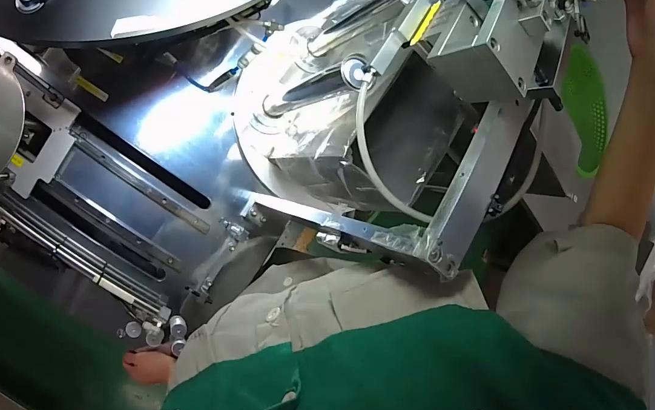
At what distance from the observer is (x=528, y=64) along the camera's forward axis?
226mm

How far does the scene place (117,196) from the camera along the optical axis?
1.00 metres

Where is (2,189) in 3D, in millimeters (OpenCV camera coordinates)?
(-530, -30, 439)

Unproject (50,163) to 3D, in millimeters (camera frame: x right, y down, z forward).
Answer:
(-399, -64, 431)

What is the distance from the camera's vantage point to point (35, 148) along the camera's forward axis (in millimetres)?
417

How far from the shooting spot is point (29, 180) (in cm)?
41.4

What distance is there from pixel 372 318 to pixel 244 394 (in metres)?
0.11

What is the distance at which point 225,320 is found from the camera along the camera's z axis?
1.011ft

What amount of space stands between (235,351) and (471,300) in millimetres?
191

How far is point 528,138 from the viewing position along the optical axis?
29.7 centimetres

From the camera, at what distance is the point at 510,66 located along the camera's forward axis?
0.705 ft

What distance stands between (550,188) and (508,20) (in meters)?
0.22

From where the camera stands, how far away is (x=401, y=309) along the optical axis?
26.7cm

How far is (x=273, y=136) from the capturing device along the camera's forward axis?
622mm

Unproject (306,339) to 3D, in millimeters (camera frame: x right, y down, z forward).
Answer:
(-15, 101, 267)
